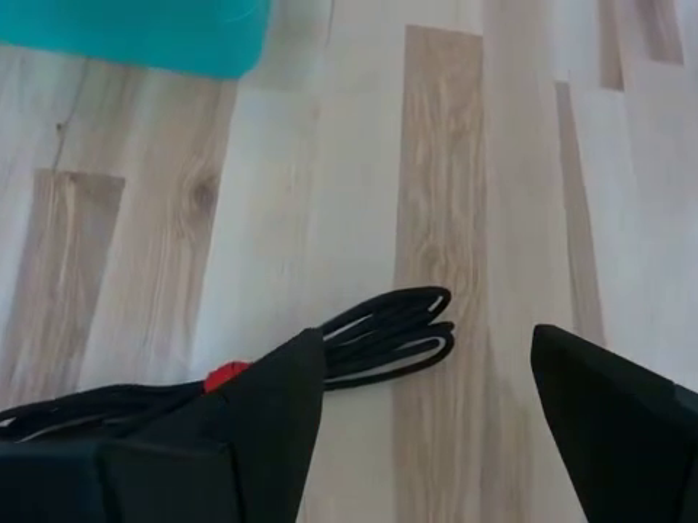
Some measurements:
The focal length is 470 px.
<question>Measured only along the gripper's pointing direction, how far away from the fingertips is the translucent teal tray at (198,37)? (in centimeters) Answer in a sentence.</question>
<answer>For the fingertips to be even with the translucent teal tray at (198,37), the arm must advance 14.1 cm.</answer>
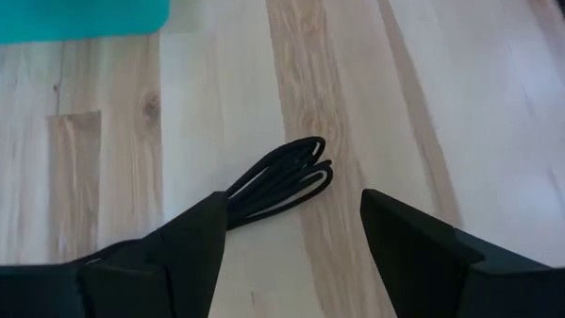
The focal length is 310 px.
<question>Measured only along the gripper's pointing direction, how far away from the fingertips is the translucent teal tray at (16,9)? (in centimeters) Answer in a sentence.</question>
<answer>For the fingertips to be even with the translucent teal tray at (16,9), the arm must advance 12.6 cm.</answer>
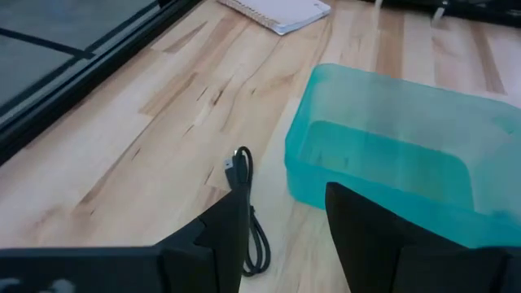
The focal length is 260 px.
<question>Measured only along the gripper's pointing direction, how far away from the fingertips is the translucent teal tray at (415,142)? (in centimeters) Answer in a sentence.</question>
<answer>For the fingertips to be even with the translucent teal tray at (415,142), the arm must advance 17.2 cm.</answer>
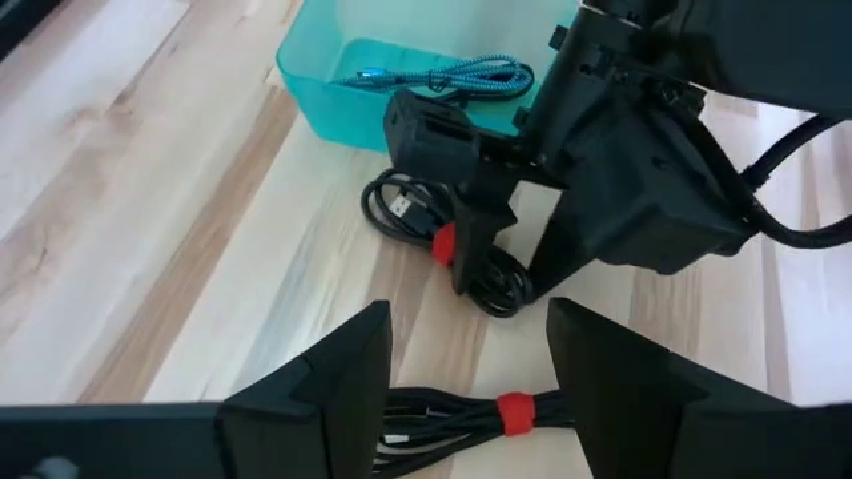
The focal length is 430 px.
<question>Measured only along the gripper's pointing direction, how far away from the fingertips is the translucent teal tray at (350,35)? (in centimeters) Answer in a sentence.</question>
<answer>For the fingertips to be even with the translucent teal tray at (350,35), the arm must advance 29.9 cm.</answer>
